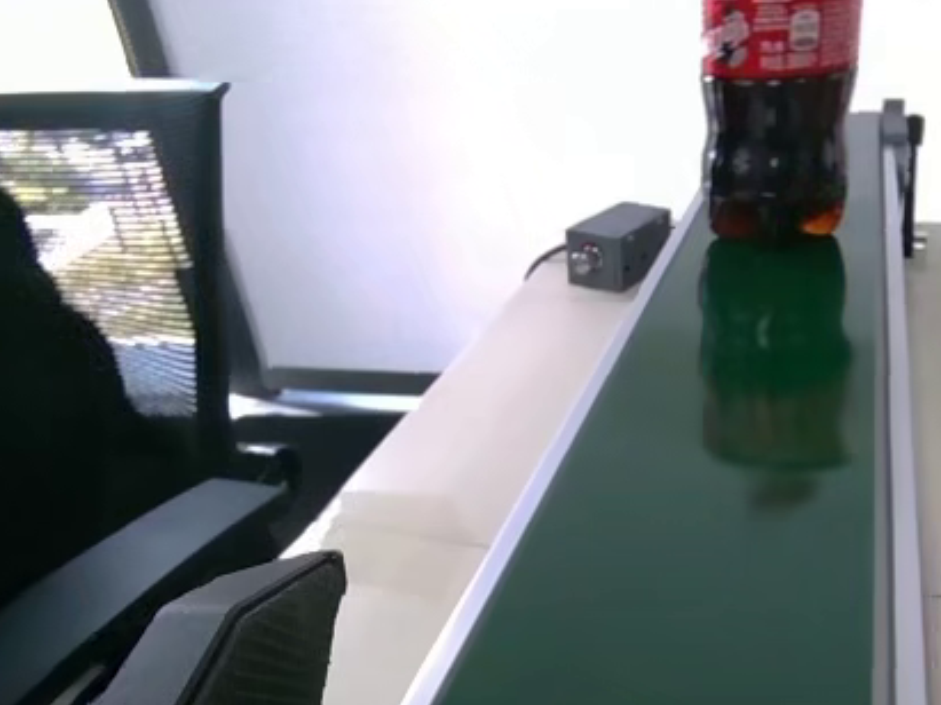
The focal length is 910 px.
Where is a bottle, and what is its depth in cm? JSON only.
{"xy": [775, 83], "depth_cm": 34.2}
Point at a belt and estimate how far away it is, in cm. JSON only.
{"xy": [752, 694], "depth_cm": 16.5}
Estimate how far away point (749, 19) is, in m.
0.332
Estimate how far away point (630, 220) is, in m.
0.569
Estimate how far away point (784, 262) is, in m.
0.357
